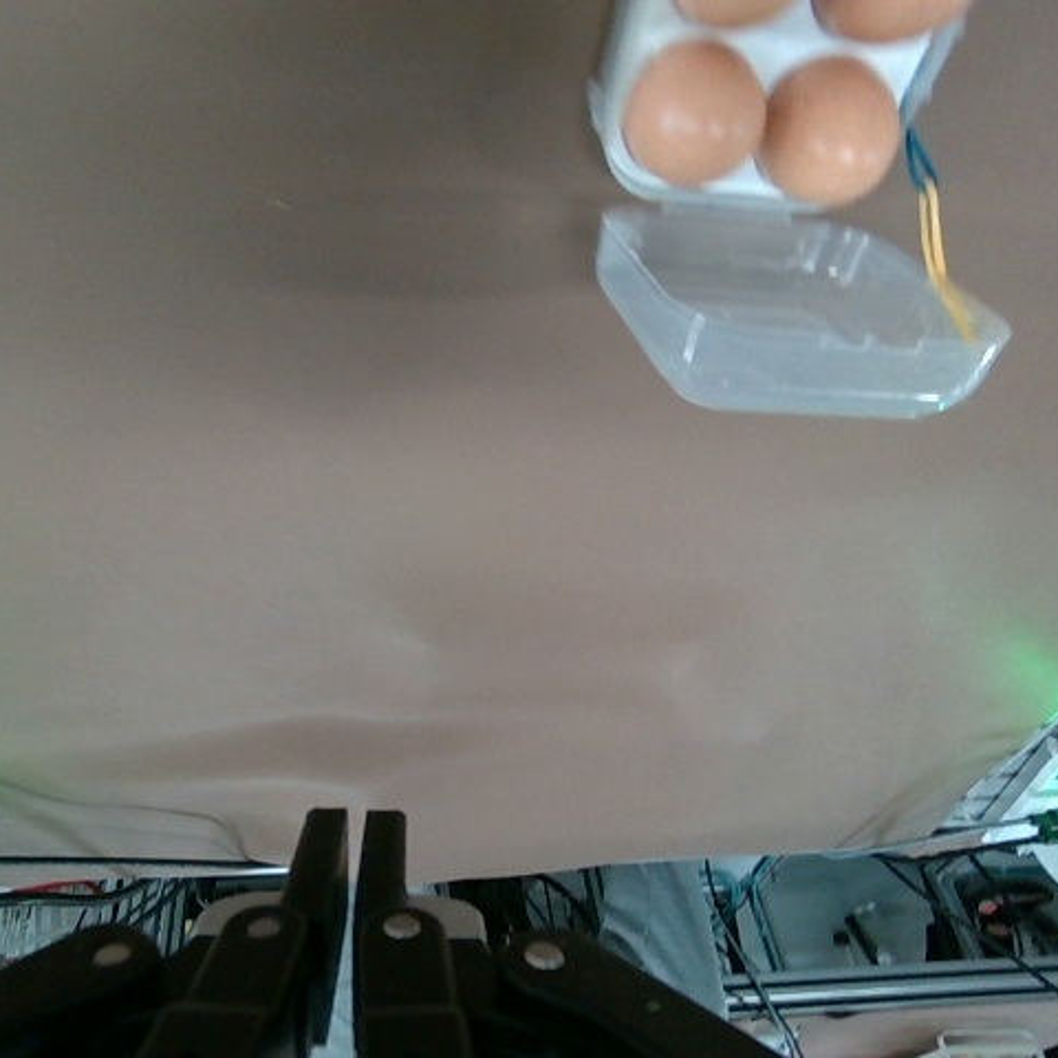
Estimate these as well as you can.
Edge to edge, the brown egg at [695, 115] spans 0.042 m.
In this image, the depth of the brown egg at [695, 115] is roughly 0.254 m.
The 3D distance between the lid at [876, 336] and the brown egg at [695, 115] comes to 0.088 m.
